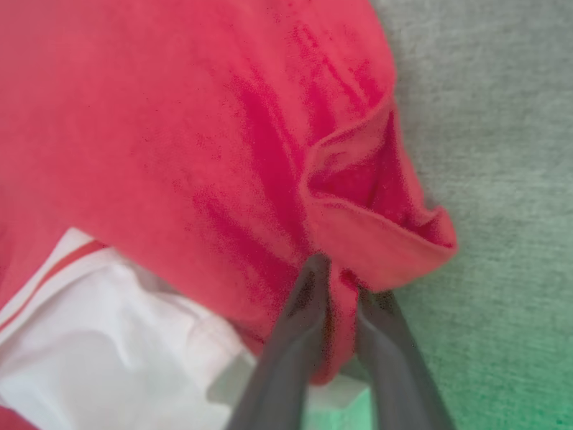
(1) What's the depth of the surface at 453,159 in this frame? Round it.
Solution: Somewhere near 3 inches.
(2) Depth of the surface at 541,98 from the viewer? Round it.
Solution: About 3 inches.
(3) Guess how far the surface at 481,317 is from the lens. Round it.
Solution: That's 3 inches.
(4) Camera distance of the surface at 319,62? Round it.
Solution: It's 3 inches away.
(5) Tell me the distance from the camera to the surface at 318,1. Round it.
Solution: Roughly 3 inches.
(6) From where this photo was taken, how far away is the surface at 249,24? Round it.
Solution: The camera is 4 inches from the surface at 249,24.
